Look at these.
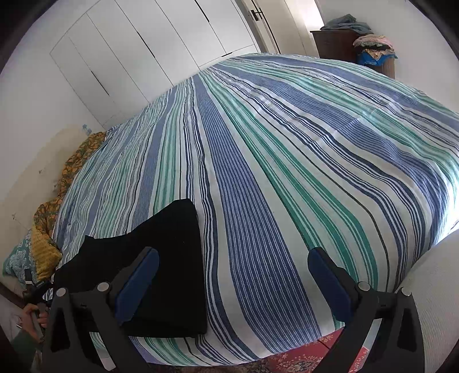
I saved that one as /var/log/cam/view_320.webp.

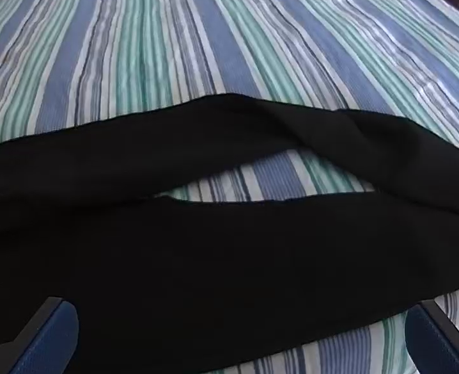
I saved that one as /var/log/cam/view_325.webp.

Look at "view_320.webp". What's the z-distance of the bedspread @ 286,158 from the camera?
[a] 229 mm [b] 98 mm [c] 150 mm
a
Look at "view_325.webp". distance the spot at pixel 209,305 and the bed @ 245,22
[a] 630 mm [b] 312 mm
a
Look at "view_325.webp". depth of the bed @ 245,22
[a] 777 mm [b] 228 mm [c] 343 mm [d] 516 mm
a
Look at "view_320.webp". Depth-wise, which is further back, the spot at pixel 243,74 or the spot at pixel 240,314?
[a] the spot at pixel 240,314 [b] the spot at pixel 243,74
b
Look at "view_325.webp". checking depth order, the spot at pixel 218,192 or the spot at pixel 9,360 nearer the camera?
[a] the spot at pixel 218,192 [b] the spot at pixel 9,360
b
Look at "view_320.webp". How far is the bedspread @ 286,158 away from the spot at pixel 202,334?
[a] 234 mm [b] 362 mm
a
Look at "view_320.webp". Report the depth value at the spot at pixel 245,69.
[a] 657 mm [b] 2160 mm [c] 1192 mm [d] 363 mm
a
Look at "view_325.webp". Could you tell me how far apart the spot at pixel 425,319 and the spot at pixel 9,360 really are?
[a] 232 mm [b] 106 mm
b
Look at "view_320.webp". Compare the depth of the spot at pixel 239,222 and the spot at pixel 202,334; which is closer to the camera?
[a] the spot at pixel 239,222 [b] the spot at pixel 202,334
b
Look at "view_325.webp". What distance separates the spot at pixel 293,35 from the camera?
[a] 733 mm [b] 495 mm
a
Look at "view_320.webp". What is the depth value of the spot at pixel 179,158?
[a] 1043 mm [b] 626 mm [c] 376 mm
c
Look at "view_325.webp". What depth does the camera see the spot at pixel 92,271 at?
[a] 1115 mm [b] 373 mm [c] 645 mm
b
